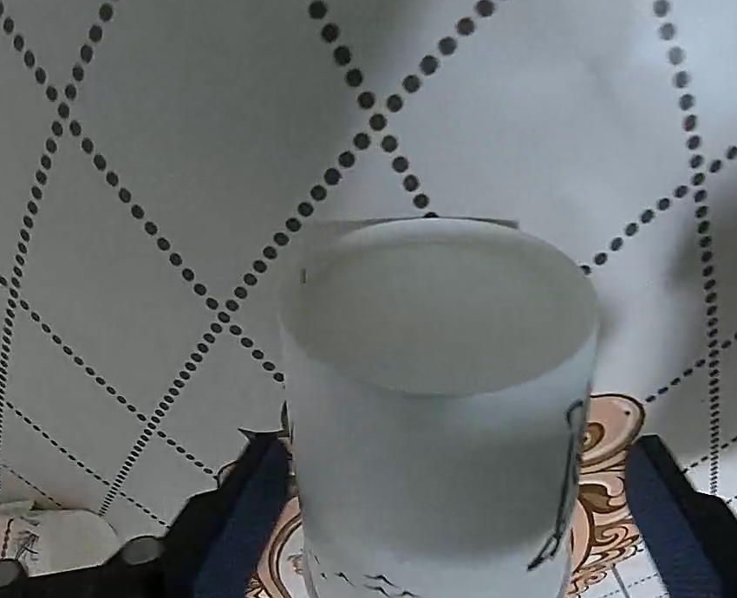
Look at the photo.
What is the depth value of the spot at pixel (668, 536) in cm?
It's 7.8 cm away.
Out of the spot at pixel (723, 432) and the spot at pixel (137, 121), which one is the farther away?
The spot at pixel (723, 432) is further away.
What's the z-distance of the spot at pixel (296, 124) from the camera in cm?
Somewhere near 9.8 cm.
Estimate the distance from the camera to the spot at pixel (122, 497). (in cm)
I'd estimate 21.4 cm.
Judge whether the spot at pixel (235, 151) lies more than 20 cm away from the camera.
no
I want to know how far the spot at pixel (35, 87) is from the camera. (in cm)
It's roughly 9.6 cm from the lens.
